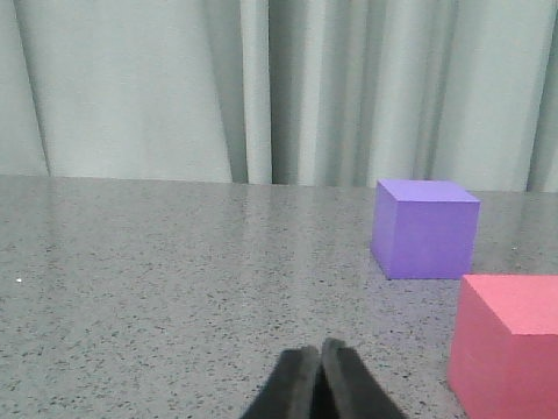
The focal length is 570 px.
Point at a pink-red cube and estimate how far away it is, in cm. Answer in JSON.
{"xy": [549, 361], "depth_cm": 22.7}
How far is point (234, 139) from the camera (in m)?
0.656
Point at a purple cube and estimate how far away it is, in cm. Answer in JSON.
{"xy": [423, 228], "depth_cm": 40.1}
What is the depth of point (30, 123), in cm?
60.8
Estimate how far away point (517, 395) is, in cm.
23.2
